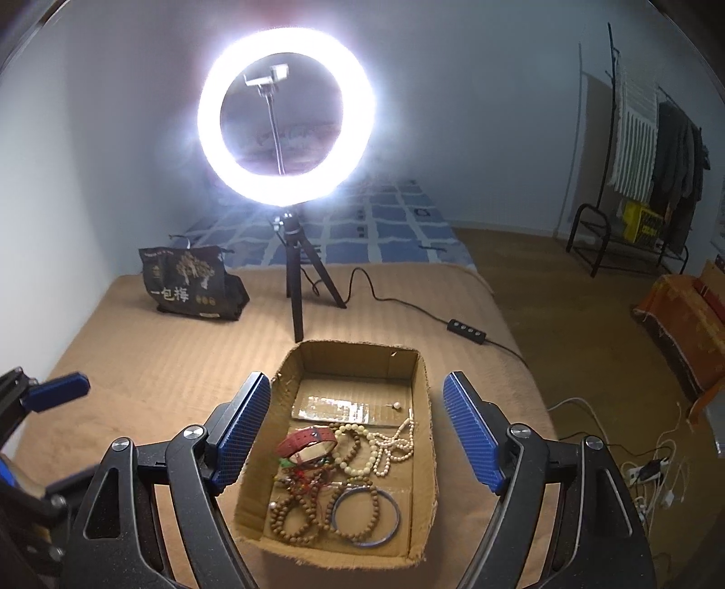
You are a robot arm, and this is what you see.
What is the distance between the camera and the black tripod at (292, 281)?
(a) 28.4 cm
(b) 42.8 cm
b
Distance from camera to the black printed bag at (190, 286) minus distance to the shallow cardboard box at (422, 390): what is it?
(a) 62.1 cm
(b) 31.2 cm
(c) 15.7 cm
(d) 7.9 cm
c
Estimate the distance that separates the shallow cardboard box at (422, 390) and the black tripod at (292, 281).
(a) 86.7 cm
(b) 160.9 cm
(c) 46.8 cm
(d) 25.2 cm
d
Between pixel (171, 504) and pixel (193, 194), which is at greater depth?
(a) pixel (193, 194)
(b) pixel (171, 504)
a
Estimate the distance between the camera and pixel (366, 173).
(a) 107.0 cm
(b) 161.4 cm
a
Give me the depth of pixel (400, 128).
(a) 134.7 cm
(b) 68.3 cm
(c) 34.6 cm
a
The red watch strap at (306, 442) — depth?
(a) 51.8 cm
(b) 24.6 cm
b
What's the as-the-crow-flies distance from the red watch strap at (306, 442) to the black printed bag at (190, 286)?
(a) 66.5 cm
(b) 38.2 cm
b
